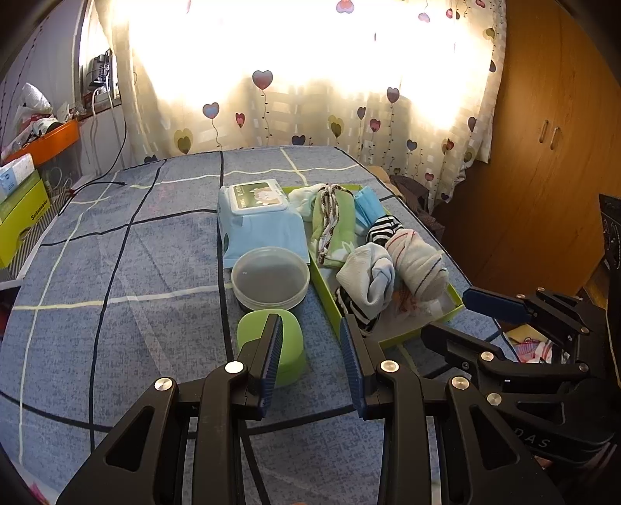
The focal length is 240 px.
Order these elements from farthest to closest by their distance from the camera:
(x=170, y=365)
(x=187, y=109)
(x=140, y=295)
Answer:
(x=187, y=109), (x=140, y=295), (x=170, y=365)

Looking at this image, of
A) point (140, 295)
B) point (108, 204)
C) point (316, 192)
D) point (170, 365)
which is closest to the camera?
point (170, 365)

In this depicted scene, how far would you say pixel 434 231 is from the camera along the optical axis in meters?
0.836

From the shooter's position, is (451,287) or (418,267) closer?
(418,267)

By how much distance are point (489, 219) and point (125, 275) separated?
3.803ft

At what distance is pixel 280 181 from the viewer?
46.0 cm

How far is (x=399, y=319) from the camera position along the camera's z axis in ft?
0.794

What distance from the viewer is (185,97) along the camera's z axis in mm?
461

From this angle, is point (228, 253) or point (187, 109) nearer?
point (228, 253)

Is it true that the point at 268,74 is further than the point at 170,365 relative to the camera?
Yes

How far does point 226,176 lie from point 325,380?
1.420ft

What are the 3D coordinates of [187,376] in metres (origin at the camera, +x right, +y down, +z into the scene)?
(-0.112, 0.107, 0.181)

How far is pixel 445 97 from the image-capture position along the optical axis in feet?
2.104

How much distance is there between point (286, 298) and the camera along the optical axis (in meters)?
0.195

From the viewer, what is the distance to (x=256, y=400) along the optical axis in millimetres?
69

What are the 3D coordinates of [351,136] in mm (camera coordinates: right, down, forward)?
(140, -410, 703)

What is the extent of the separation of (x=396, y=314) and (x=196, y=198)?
1.233ft

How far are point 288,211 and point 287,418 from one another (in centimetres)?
21.1

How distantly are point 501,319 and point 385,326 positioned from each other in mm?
130

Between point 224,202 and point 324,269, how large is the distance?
0.157 m

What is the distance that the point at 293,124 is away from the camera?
63.8 cm

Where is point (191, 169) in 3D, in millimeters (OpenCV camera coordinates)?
(-273, -214, 482)

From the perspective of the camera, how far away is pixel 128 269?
0.841ft
